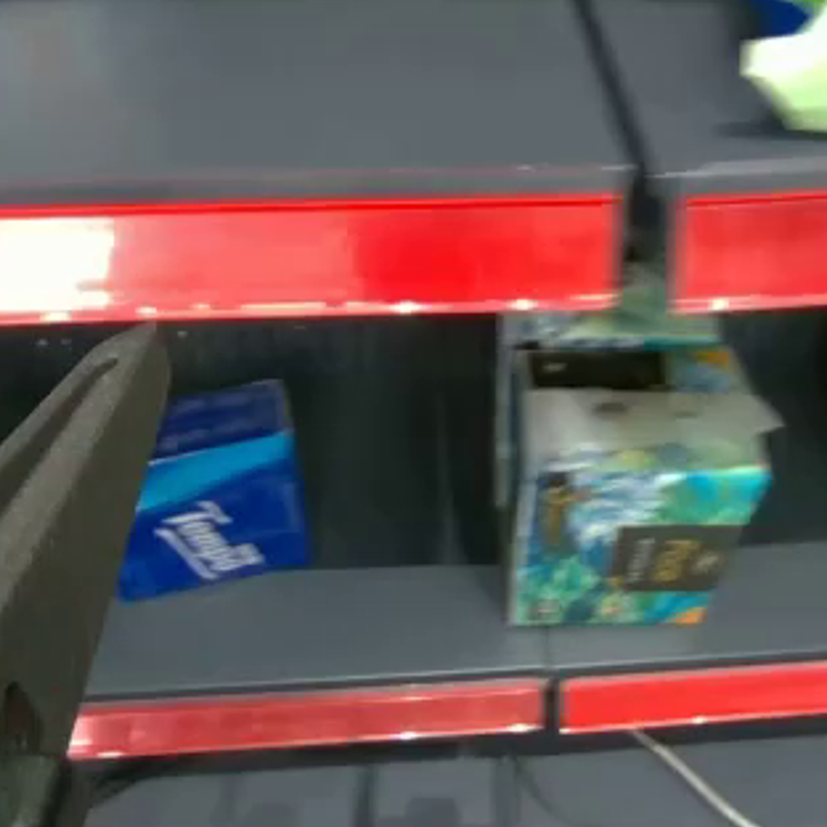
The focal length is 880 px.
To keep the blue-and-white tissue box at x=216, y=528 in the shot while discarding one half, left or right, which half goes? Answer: Right.
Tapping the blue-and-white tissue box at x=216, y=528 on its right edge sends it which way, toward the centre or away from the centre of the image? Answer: Away from the centre.
